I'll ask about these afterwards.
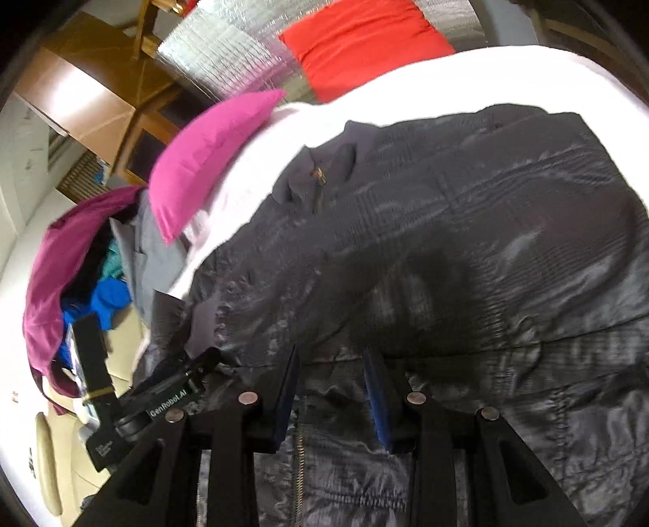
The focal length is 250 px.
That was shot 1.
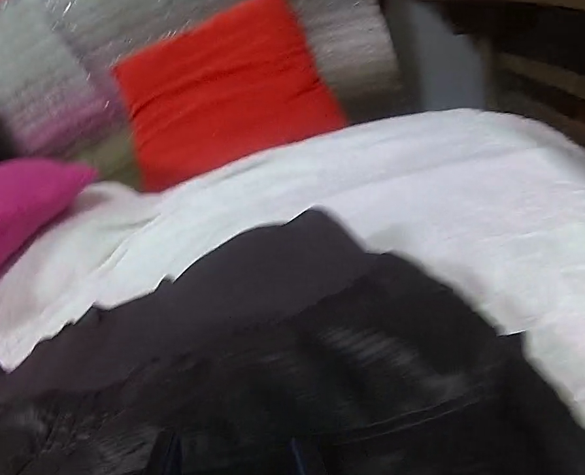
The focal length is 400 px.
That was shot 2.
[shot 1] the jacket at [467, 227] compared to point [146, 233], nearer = the jacket at [467, 227]
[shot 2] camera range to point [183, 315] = 261 millimetres
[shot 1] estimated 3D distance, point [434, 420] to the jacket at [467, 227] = 117 millimetres
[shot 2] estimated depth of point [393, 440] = 138 millimetres
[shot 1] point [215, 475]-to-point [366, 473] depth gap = 71 millimetres
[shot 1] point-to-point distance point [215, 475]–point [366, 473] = 108 millimetres
